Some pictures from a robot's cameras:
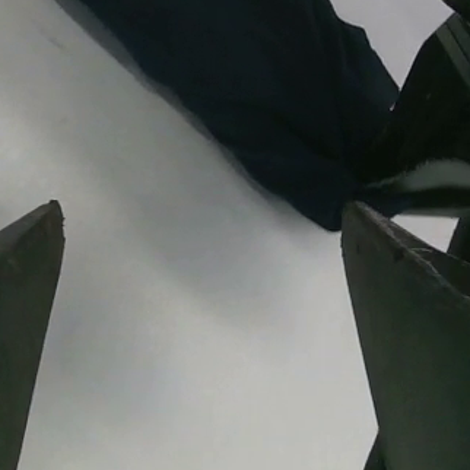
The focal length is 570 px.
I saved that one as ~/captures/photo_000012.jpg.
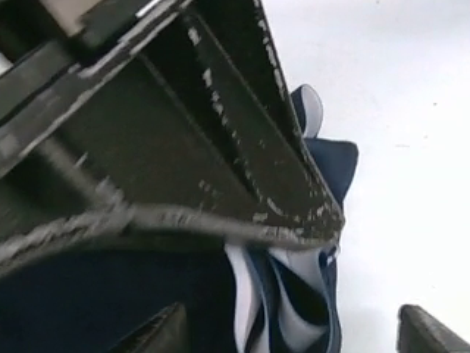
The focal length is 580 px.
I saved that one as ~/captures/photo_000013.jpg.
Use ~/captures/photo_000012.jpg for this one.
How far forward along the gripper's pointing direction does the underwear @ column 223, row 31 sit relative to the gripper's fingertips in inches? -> 3
